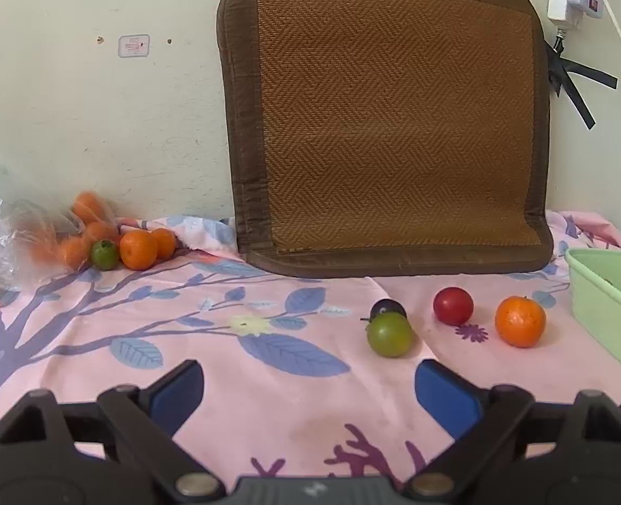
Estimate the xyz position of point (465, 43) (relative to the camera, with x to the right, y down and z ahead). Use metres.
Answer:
(0.167, -0.229, 0.366)

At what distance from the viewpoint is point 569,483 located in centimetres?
4.7

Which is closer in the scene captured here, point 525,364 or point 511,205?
point 525,364

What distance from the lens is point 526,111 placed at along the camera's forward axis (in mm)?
401

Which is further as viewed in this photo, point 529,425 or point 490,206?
point 490,206

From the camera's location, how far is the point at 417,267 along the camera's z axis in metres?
0.370

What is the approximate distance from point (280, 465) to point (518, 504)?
0.426 ft

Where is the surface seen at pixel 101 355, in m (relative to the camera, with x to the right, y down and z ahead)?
(-0.127, 0.061, 0.212)

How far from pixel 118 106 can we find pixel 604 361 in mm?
494

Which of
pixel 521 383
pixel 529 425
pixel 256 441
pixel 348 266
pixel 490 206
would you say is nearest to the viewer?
pixel 529 425

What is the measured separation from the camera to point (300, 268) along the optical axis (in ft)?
1.162

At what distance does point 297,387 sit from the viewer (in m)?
0.205

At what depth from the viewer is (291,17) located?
33.8cm

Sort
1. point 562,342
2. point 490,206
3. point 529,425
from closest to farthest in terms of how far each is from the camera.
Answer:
point 529,425
point 562,342
point 490,206

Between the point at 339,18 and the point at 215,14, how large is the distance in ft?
0.401

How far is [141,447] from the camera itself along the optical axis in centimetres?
6.4

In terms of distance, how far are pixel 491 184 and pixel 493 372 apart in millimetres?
280

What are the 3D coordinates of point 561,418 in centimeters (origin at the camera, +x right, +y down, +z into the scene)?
(5.9, 3.8, 7.4)

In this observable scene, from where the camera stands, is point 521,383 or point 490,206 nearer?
point 521,383

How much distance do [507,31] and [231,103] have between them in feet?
1.049

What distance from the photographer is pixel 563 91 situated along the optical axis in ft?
1.381

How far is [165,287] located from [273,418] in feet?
0.555

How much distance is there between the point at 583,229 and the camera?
18.64 inches
